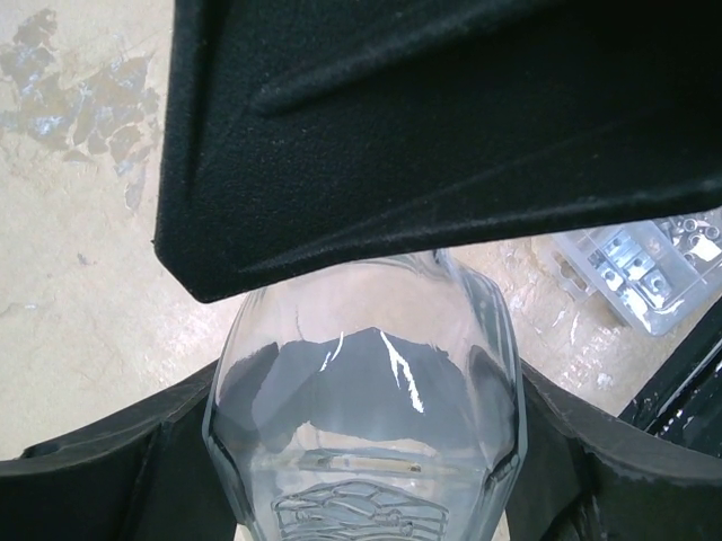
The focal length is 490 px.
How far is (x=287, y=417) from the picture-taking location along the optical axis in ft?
0.333

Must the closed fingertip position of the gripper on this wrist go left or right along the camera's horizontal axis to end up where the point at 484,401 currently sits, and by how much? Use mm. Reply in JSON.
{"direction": "right", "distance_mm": 21}

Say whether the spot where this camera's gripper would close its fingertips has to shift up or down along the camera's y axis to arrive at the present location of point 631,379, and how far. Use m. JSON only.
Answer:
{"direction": "down", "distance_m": 0.051}

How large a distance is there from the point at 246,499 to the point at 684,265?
29.1 centimetres

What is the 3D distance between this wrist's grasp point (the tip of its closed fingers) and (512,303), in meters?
0.215

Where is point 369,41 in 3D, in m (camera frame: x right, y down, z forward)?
(0.001, -0.024, 0.052)

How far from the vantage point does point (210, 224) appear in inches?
2.80

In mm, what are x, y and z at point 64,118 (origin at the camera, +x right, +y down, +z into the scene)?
(-225, -116, 389)

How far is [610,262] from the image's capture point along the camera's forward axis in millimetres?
297

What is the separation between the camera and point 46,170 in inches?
15.33

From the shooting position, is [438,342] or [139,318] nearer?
[438,342]

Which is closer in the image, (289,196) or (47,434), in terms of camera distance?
(289,196)

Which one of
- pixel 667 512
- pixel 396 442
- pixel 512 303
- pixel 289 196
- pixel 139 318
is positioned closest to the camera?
pixel 667 512

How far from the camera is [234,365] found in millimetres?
119

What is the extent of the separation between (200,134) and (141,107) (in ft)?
1.196

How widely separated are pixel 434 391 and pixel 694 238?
0.284 meters

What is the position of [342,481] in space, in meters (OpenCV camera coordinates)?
(-0.004, 0.042, 0.098)

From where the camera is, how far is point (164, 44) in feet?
1.247

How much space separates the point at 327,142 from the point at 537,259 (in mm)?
303

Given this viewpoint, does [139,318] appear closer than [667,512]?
No

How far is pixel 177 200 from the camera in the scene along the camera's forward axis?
0.069 metres

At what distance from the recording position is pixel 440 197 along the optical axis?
0.062 meters

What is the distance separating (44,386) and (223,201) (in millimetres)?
394

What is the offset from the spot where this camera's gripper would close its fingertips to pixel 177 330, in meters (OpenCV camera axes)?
(-0.139, 0.019, 0.222)

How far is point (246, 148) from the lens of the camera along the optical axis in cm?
6.4

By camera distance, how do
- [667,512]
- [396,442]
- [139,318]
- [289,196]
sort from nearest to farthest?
[667,512]
[289,196]
[396,442]
[139,318]
